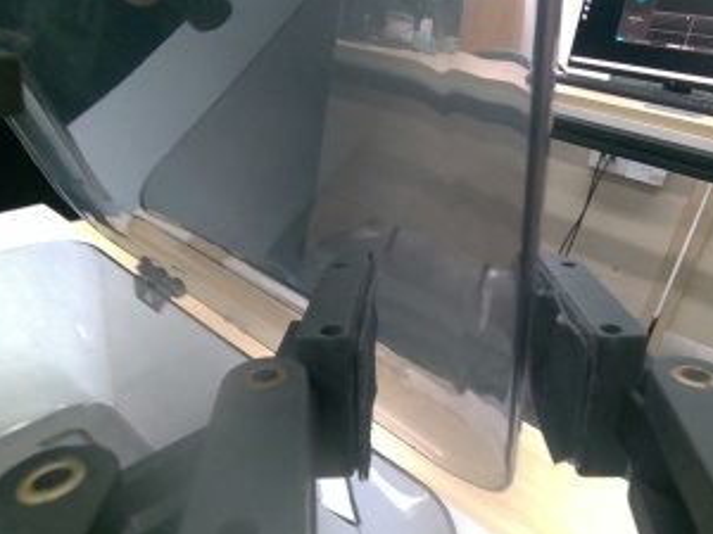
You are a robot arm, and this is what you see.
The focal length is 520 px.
1. Measure how much further back point <619, 60> is relative to point <153, 371>. I need it in cm.
114.3 cm
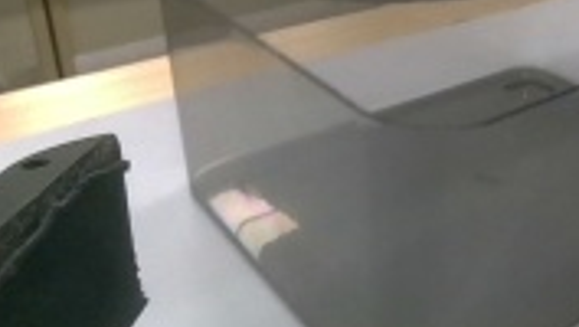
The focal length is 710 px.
2. Measure how much further back point <119, 24> is relative to point <492, 99>. I need it in cm.
119.3 cm
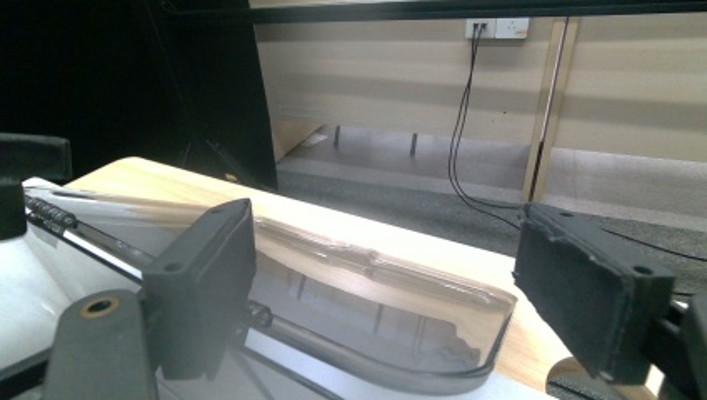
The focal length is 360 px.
3. Measure how much further back point <584, 60> is relative to point <652, 299>. I need it in cm.
96.2 cm
